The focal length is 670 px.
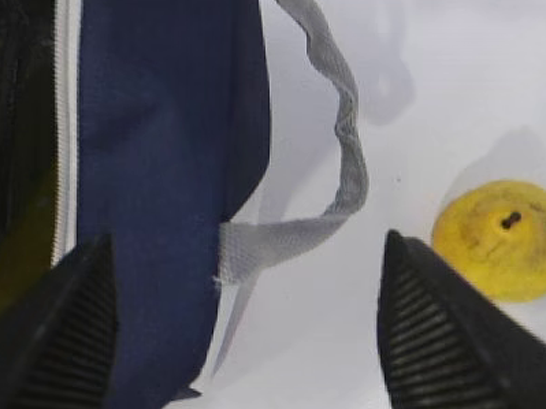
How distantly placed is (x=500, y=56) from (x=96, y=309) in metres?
0.417

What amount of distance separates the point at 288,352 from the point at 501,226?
154 mm

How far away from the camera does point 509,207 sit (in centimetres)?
43.2

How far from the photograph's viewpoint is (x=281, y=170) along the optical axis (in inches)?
16.98

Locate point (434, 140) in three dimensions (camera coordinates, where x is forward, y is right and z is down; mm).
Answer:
(443, 106, -42)

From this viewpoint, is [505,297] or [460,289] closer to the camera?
[460,289]

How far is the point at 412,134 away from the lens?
0.443 metres

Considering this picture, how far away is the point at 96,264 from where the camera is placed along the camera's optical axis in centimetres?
10.7

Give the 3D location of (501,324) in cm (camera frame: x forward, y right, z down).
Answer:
(9.1, 3.0, 1.6)

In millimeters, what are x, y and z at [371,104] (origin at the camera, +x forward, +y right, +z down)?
(446, 66, -67)

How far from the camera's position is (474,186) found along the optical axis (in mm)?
437

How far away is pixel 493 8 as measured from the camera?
472mm

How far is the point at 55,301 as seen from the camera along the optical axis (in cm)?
9.4

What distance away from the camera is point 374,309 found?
0.416 m

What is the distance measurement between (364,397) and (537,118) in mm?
215

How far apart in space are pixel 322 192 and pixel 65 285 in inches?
13.34

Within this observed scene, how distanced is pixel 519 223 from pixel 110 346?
0.360m

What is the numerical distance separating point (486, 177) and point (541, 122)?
57mm

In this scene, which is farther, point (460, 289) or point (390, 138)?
point (390, 138)

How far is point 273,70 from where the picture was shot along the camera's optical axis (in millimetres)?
444

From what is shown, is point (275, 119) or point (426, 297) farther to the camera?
point (275, 119)
